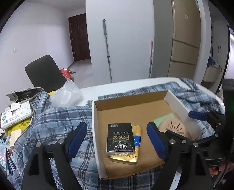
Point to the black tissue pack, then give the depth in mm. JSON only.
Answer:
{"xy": [120, 138], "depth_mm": 149}

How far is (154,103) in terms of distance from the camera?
272mm

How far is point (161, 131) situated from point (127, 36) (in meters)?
1.258

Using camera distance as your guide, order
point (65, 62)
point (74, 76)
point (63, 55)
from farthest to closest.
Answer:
point (65, 62) → point (63, 55) → point (74, 76)

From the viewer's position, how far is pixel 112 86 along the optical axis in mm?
375

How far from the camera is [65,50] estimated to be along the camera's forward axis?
2.519m

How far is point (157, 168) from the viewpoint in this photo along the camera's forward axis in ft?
0.419

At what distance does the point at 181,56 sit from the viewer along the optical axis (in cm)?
76.2

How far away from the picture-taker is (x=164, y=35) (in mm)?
782

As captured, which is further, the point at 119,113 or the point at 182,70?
the point at 182,70

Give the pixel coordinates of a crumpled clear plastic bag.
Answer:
(65, 95)

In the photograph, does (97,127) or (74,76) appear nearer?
(97,127)

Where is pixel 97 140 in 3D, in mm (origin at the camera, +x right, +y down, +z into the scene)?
(-38, 83, 162)

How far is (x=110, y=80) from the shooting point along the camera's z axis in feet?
4.647

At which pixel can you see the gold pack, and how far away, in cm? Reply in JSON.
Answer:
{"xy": [132, 156], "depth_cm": 13.8}

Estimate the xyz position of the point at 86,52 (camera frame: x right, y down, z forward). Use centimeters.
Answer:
(-130.3, -198.2, 328.9)

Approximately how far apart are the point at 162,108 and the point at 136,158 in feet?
0.581

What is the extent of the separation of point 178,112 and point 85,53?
3976mm

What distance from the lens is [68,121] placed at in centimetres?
18.4

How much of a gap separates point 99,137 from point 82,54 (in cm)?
400.0
